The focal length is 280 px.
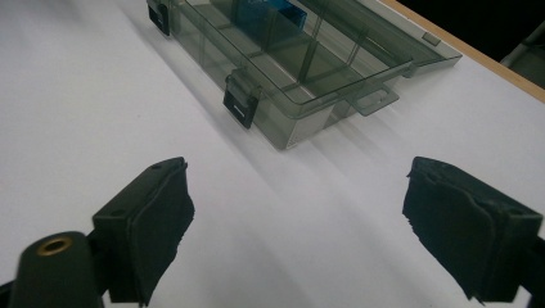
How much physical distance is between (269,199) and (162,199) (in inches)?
3.50

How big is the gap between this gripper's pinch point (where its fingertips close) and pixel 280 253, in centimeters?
5.2

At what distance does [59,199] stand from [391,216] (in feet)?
0.587

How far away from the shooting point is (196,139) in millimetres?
175

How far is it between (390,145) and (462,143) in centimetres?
7.2

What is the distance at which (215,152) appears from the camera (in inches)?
6.75

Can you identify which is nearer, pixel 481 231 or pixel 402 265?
pixel 481 231

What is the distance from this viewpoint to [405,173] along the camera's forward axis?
19.4 centimetres

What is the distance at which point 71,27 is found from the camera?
8.57 inches

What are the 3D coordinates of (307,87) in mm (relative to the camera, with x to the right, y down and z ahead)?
(29, -53, 224)

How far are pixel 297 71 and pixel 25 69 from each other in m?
0.187

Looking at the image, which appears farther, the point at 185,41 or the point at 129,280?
the point at 185,41

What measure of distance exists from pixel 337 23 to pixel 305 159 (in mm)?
147

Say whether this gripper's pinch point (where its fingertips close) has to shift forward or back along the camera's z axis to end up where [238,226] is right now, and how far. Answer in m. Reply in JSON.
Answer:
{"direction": "forward", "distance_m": 0.032}

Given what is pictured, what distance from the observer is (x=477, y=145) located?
23.2 centimetres

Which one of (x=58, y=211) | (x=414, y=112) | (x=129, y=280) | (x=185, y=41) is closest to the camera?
(x=129, y=280)

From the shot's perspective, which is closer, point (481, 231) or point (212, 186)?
point (481, 231)

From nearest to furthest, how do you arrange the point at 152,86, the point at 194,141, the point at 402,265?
the point at 402,265, the point at 194,141, the point at 152,86

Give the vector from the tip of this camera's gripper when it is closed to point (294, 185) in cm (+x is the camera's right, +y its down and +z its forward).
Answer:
(0.5, 1.2, 5.6)

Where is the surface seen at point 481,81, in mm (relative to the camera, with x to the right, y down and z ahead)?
(231, -80, 305)

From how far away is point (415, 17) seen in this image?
17.42 inches

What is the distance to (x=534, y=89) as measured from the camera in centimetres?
36.3

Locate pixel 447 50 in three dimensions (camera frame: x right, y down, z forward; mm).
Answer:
(203, -119, 319)

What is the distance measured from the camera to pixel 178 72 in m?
0.211

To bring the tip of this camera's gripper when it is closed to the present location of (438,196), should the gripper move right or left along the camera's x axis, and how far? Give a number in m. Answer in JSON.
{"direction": "right", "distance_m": 0.037}

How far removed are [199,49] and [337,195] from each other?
14.3cm

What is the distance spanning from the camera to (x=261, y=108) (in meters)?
0.170
